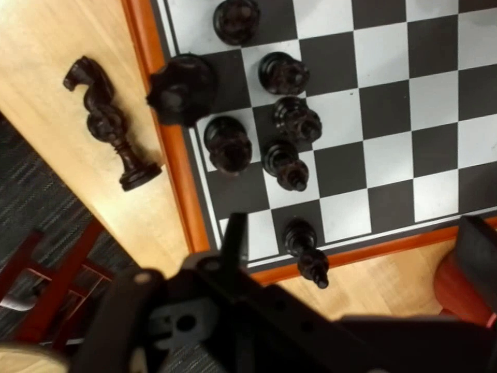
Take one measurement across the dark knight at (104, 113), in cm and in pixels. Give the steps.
Actual size ~ 8.8 cm
Edge pixels: (74, 62), (145, 183)
Size in the image = sqrt((145 - 74)**2 + (183 - 62)**2) = 140 px
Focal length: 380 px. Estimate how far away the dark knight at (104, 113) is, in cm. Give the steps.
Depth = focal length * actual size / size in the image = 380 * 8.8 / 140 = 23.9 cm
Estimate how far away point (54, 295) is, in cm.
82.9
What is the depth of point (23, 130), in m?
0.264
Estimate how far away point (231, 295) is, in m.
0.097
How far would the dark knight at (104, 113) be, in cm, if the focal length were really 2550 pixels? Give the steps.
Depth = focal length * actual size / size in the image = 2550 * 8.8 / 140 = 160.3 cm
